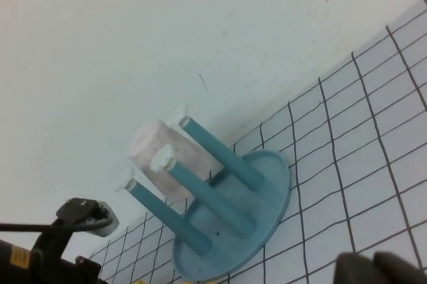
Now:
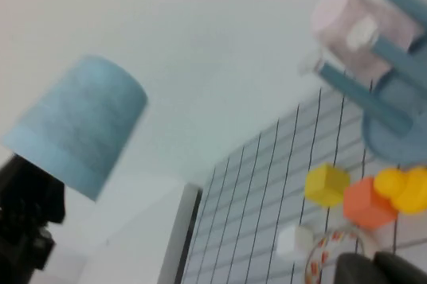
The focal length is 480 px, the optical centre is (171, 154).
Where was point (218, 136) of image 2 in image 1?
hidden
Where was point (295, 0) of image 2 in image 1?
[123, 130]
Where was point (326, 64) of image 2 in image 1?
[138, 184]
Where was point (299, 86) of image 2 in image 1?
[129, 208]
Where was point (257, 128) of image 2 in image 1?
[89, 248]
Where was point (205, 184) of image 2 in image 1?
out of view
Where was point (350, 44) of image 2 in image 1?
[152, 167]
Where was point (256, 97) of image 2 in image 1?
hidden
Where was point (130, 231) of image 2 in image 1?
out of view
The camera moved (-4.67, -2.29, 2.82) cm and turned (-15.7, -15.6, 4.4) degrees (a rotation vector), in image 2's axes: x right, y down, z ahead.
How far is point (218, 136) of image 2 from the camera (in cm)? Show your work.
In image 1: hidden, so can't triangulate
Depth ≈ 77.8 cm
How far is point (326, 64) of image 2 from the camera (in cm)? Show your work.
In image 1: (138, 184)
Lens distortion: small
With the camera's turn undone = (138, 184) rotated by (15.7, 15.6, -4.4) degrees = (269, 47)
Parallax in x = 269 - 326 = -57 px
Pixels from centre = 269 - 171 = 98 px
Depth = (focal length · move right - pixels from centre · move ahead) / parallax = (480 · (-4.67) - 98 · 2.82) / (-57) = (-2241.6 - 276.36) / (-57) = -2517.96 / (-57) = 44.2 cm
